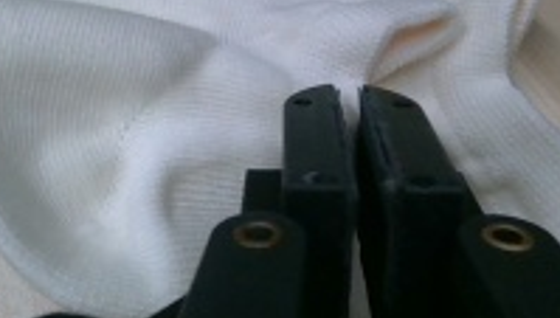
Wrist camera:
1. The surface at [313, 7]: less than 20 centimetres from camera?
Yes
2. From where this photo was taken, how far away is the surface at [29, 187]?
Approx. 9.4 centimetres
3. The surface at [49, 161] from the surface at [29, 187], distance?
Approx. 0.5 centimetres
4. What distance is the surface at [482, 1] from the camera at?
Approx. 10.9 centimetres
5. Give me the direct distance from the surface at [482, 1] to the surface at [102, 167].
Approx. 7.2 centimetres
